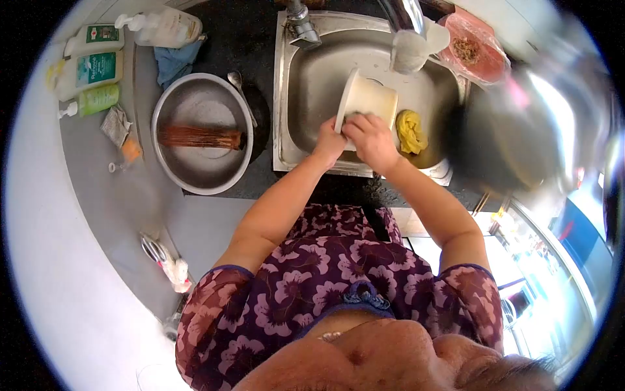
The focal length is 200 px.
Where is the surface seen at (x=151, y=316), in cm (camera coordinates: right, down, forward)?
(-57.0, 40.8, 43.5)

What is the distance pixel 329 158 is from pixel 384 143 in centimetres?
11.3

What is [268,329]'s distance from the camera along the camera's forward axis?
171 millimetres

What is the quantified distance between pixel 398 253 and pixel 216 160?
46.6 cm

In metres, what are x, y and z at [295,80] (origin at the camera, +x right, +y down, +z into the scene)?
(-0.056, -0.351, 0.513)

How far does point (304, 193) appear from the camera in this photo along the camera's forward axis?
39.3 cm

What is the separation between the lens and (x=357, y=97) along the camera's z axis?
14.52 inches

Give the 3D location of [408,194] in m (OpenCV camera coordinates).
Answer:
(0.172, -0.010, 0.336)

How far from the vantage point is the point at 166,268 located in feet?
1.724

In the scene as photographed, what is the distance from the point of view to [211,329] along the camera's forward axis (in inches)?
5.97

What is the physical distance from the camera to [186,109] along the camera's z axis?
1.434 feet

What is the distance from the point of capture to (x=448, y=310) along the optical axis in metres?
0.149

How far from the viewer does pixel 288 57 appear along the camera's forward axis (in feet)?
1.219

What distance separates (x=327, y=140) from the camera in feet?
1.247
